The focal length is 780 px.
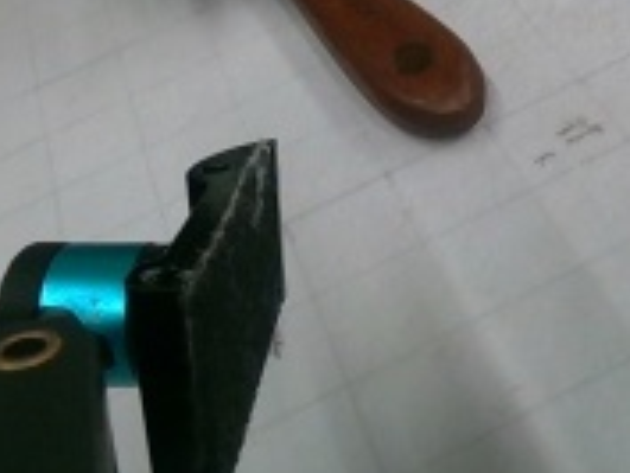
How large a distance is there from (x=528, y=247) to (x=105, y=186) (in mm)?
101

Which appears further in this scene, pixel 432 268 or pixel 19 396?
pixel 432 268

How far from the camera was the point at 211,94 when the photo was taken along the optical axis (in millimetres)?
194

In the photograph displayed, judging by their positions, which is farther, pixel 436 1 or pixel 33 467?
pixel 436 1

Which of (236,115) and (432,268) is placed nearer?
(432,268)

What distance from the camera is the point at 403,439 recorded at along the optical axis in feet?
0.443

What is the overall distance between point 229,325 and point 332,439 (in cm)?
6.4

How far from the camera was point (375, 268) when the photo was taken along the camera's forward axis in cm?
15.4

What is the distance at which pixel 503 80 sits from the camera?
0.550ft

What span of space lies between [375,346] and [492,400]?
24 mm

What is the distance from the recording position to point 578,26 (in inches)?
6.65

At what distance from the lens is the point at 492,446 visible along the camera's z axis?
0.130 m

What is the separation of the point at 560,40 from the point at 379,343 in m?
0.081

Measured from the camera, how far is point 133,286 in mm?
72

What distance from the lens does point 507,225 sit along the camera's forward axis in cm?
14.9

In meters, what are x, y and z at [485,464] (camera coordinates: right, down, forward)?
(0.028, 0.037, 0.129)

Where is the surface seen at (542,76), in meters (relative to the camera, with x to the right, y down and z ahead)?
(0.050, -0.035, 0.165)
